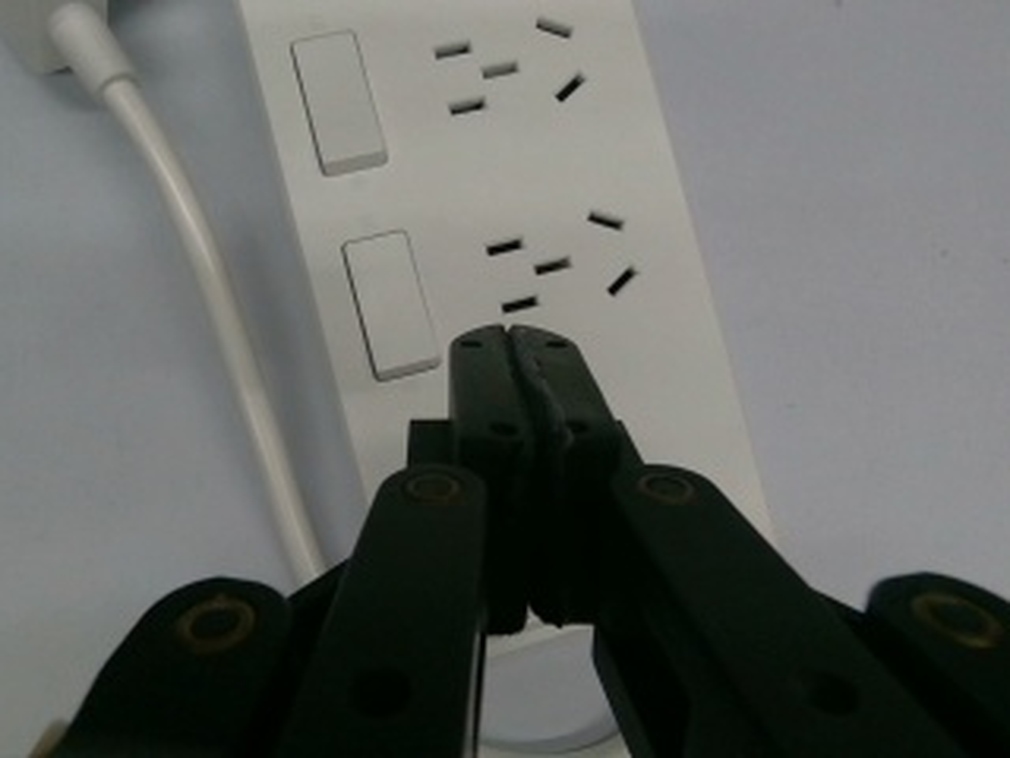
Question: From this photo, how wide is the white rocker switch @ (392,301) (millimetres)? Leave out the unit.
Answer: 14

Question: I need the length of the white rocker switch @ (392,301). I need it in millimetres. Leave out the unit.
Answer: 29

